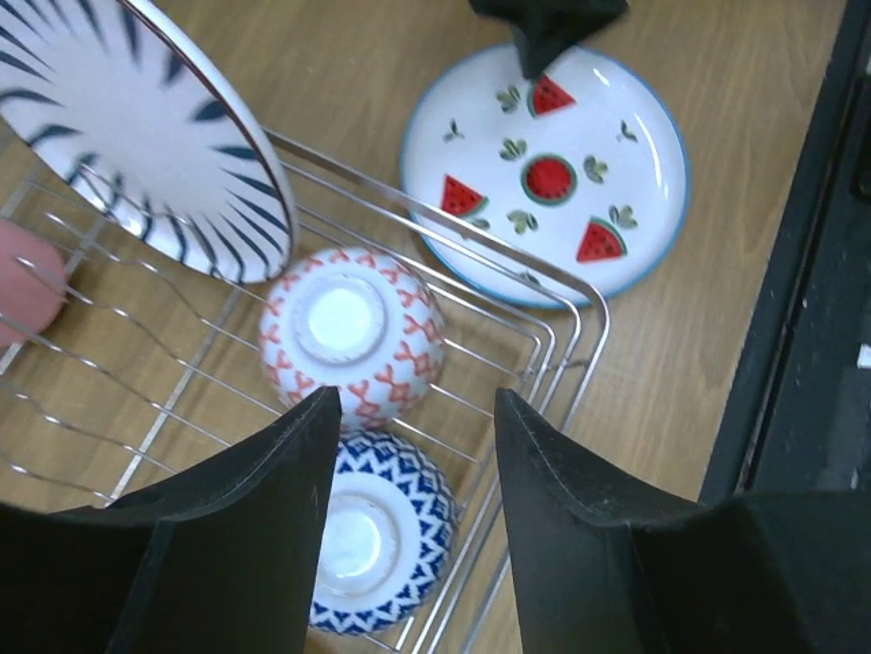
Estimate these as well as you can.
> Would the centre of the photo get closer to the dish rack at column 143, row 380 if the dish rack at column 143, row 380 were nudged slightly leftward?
no
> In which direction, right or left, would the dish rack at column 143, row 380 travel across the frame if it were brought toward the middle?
right
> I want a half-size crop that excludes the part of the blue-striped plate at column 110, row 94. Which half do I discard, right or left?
left
